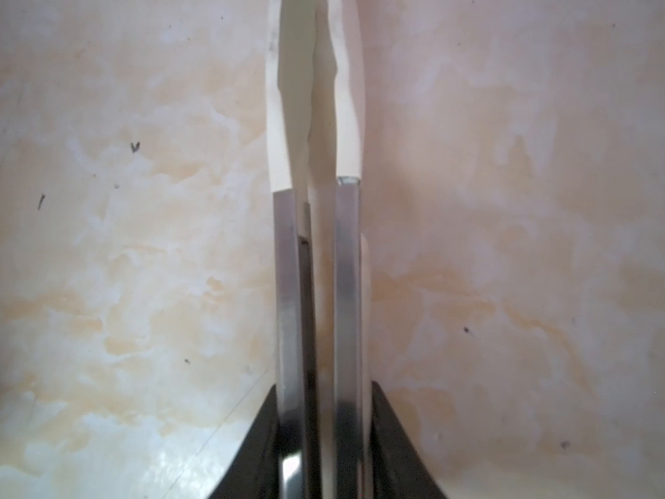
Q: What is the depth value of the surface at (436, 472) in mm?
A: 97
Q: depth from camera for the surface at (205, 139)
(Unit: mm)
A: 111
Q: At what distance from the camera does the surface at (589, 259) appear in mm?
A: 98
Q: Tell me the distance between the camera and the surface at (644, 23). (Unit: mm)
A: 102
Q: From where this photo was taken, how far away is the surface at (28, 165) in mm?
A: 117
